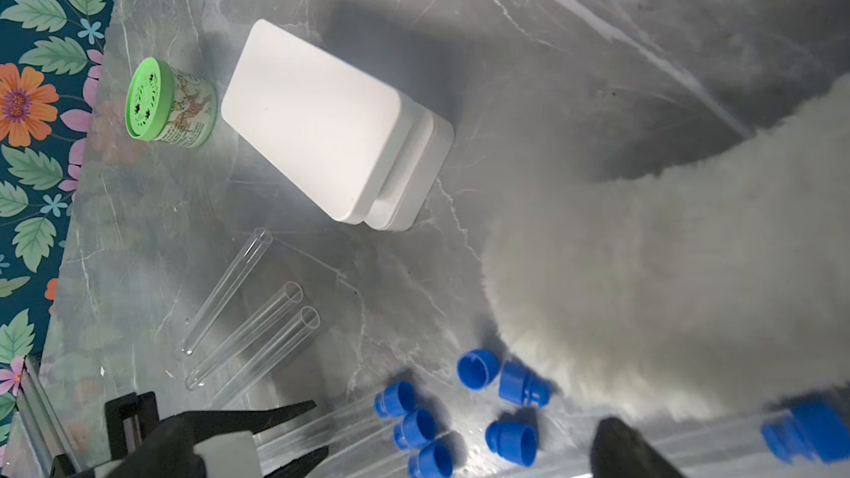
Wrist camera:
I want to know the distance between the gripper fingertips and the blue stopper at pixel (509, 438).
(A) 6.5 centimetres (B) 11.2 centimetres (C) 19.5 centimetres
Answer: B
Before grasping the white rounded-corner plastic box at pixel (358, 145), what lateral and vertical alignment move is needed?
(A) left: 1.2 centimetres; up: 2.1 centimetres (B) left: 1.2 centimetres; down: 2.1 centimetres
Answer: A
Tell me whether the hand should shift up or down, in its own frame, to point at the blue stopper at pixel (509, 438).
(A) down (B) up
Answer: A
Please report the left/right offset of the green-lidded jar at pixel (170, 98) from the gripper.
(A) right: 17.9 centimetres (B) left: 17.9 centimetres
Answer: B
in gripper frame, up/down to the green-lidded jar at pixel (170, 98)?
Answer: Up: 0.4 centimetres
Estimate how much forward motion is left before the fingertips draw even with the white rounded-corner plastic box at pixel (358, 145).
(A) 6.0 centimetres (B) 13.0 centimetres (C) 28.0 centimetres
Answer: B
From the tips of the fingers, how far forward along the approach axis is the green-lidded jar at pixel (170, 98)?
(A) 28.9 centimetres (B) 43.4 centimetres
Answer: A
